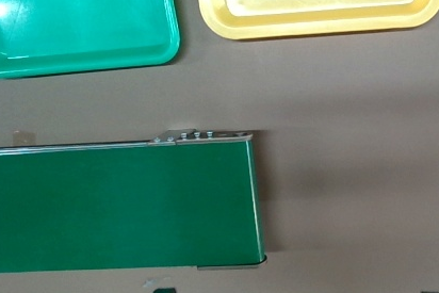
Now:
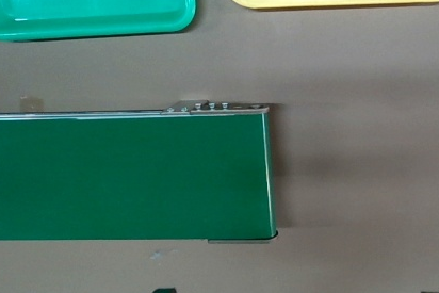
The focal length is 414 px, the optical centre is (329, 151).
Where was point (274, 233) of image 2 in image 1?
[263, 258]
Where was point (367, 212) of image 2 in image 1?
[356, 234]
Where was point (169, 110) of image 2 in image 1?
[156, 140]
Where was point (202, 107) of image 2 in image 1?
[188, 136]
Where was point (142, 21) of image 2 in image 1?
[128, 55]
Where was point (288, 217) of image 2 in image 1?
[276, 241]
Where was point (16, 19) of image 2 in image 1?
[9, 57]
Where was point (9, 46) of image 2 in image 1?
[2, 83]
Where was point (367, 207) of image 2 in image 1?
[355, 228]
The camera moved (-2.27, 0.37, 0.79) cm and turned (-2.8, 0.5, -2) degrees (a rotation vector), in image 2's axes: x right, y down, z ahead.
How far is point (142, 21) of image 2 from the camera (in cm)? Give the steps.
Match in image 1: (128, 55)
Lens distortion: small
Corrected for the turn = (128, 55) rotated by (2.8, -0.5, 2) degrees = (125, 26)
Disparity in x = 125 - 142 = -17 px
Pixels from centre = 125 - 329 = -204 px
Depth = (focal length * move right - pixels from centre * move ahead) / disparity = (414 * (-2.27) - (-204) * 0.79) / (-17) = (-939.78 - (-161.16)) / (-17) = -778.62 / (-17) = 45.8 cm
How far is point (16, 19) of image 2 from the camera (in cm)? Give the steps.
Match in image 1: (9, 57)
Lens distortion: too large to triangulate
Depth by eye: about 47.6 cm
